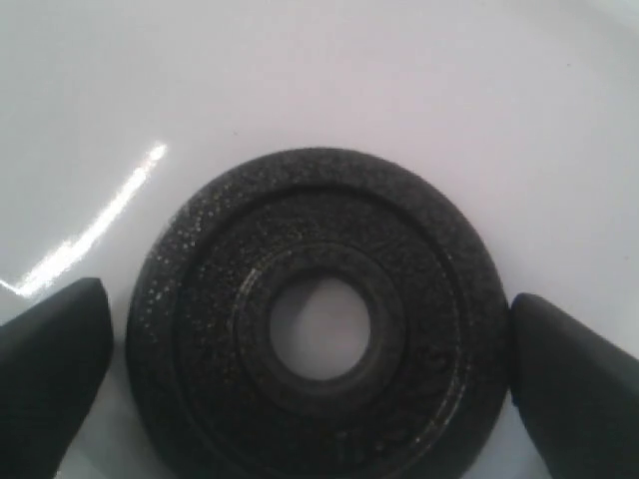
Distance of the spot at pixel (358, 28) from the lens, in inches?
5.7 inches
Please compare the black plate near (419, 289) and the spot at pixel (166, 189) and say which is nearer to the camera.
the black plate near (419, 289)
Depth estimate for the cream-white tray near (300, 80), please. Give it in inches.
5.6 inches
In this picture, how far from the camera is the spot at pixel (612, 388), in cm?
7.7 centimeters
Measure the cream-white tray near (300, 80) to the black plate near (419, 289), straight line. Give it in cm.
7.1 centimeters
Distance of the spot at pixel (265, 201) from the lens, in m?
0.109 meters
